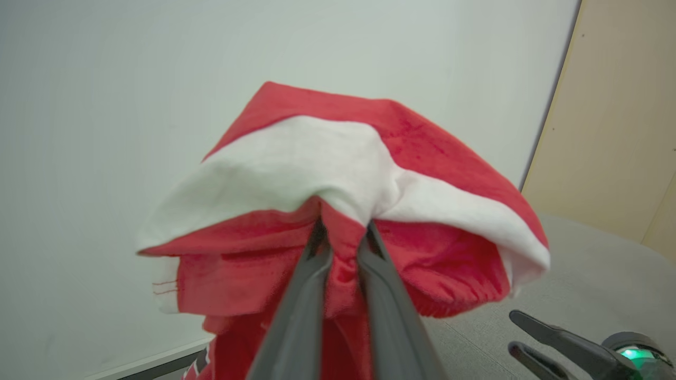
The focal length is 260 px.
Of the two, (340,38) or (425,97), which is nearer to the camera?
(340,38)

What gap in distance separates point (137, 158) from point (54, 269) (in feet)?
0.775

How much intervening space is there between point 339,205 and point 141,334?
690mm

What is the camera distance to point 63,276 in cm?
42.7

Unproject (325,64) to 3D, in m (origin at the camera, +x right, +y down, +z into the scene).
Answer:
(-0.024, -0.274, 0.593)

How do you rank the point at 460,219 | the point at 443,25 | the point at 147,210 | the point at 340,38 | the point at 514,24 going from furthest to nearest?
the point at 514,24 > the point at 443,25 > the point at 340,38 > the point at 147,210 > the point at 460,219

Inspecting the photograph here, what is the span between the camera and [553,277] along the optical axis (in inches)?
21.55

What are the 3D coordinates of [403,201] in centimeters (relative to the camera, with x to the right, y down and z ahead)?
(2.4, 0.7, 9.3)

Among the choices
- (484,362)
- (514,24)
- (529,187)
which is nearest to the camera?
(484,362)

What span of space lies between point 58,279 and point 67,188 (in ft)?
0.552

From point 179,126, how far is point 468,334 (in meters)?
0.628

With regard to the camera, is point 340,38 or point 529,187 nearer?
point 340,38

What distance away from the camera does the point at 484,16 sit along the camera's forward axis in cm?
85.1

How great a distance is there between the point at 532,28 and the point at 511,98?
29.5cm

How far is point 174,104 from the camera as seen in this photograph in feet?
1.488

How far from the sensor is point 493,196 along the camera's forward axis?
3.94 inches

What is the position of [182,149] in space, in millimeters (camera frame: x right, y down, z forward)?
(-287, -64, 481)

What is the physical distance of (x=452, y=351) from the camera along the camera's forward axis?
1.407 ft

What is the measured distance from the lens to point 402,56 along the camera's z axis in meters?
0.712

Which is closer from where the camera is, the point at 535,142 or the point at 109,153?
the point at 109,153

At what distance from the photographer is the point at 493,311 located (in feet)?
1.489

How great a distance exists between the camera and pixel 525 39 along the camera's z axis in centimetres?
103.5

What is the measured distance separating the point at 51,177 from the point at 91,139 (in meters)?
0.082
